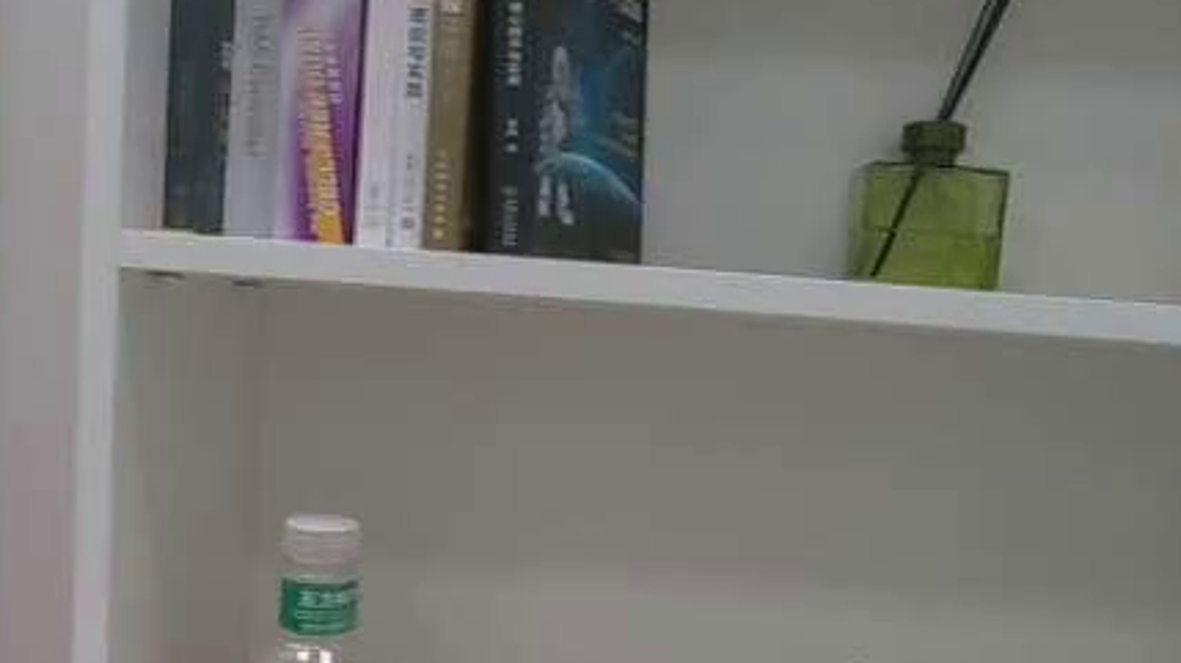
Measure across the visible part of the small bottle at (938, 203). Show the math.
Real size ≈ 9.3 cm
Opposite edges: (859, 195), (1007, 211)
Size in pixels = √((1007 − 859)² + (211 − 195)²) = 149 px
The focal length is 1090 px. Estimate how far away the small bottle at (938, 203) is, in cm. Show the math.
Depth = focal length × real size / size in pixels = 1090 × 9.3 / 149 = 68.0 cm
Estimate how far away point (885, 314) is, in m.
0.365
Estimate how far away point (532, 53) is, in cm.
54.7
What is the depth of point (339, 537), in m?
0.554
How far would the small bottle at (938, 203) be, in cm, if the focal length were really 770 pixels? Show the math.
Depth = focal length × real size / size in pixels = 770 × 9.3 / 149 = 48.1 cm
